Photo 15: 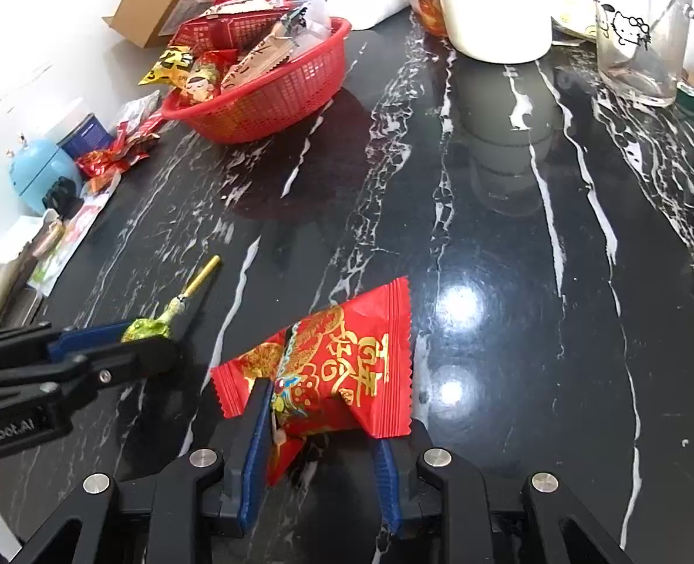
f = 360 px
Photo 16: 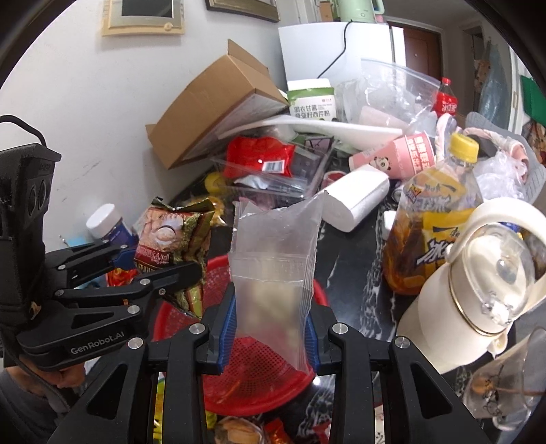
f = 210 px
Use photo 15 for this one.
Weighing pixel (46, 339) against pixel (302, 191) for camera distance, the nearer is pixel (46, 339).
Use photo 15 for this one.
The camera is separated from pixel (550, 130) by 186 millimetres.
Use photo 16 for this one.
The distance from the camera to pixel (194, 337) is 70 millimetres.
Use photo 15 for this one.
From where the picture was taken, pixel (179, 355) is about 168 millimetres away.
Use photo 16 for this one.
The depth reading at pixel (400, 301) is 222 millimetres.
